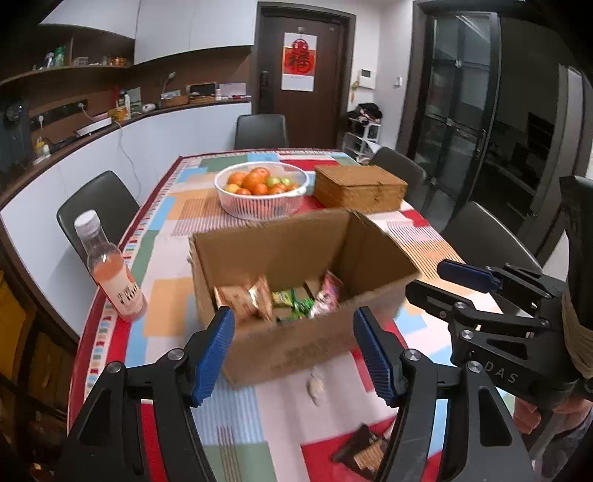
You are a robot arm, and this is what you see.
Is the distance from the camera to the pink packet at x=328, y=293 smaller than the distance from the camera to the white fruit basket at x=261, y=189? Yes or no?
Yes.
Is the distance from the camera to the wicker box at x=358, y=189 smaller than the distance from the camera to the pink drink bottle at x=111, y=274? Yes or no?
No.
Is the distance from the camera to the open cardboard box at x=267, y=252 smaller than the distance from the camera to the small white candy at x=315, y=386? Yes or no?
No.
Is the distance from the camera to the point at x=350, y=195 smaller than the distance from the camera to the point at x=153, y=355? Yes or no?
No.
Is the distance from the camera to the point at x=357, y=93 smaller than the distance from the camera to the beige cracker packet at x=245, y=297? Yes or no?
No.
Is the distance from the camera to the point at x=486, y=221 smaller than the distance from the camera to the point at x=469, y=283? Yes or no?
No.
